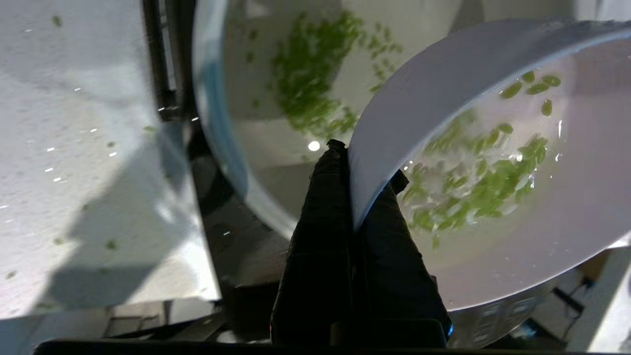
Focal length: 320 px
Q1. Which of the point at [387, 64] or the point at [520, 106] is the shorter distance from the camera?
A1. the point at [520, 106]

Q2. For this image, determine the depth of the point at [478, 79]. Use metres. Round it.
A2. approximately 0.08 m

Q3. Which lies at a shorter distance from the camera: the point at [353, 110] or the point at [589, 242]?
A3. the point at [589, 242]

